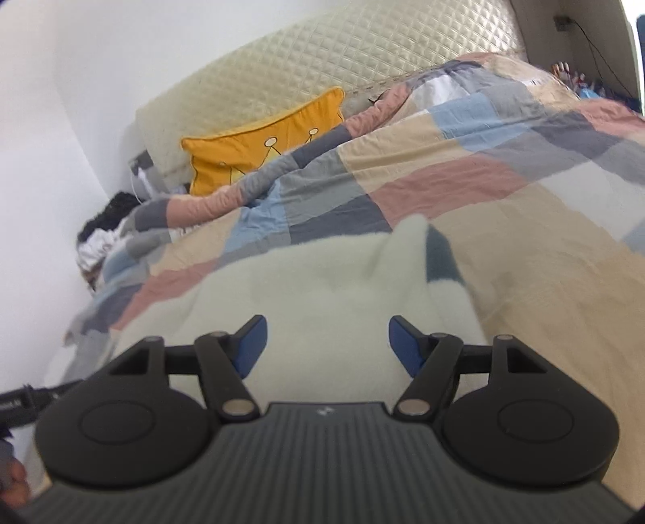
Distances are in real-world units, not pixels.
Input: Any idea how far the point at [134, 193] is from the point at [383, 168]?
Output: ~56.2 inches.
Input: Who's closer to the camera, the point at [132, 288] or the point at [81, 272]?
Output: The point at [132, 288].
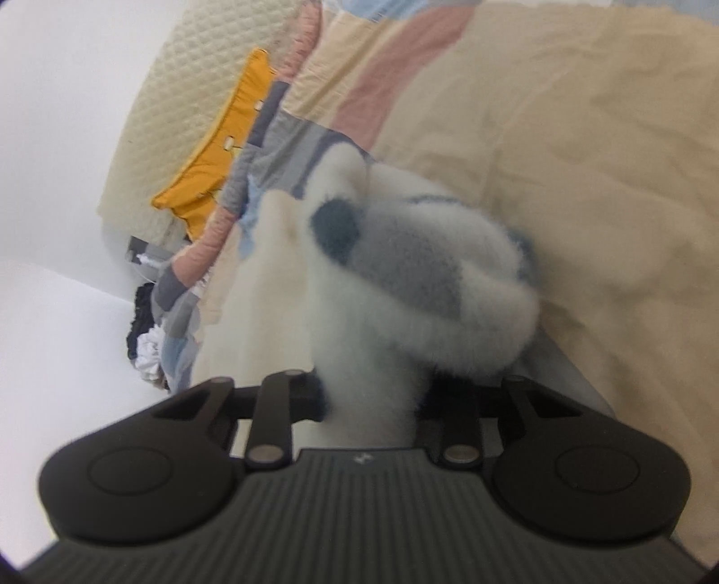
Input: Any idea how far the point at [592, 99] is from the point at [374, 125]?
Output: ~11.0 inches.
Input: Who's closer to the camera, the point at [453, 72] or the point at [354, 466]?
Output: The point at [354, 466].
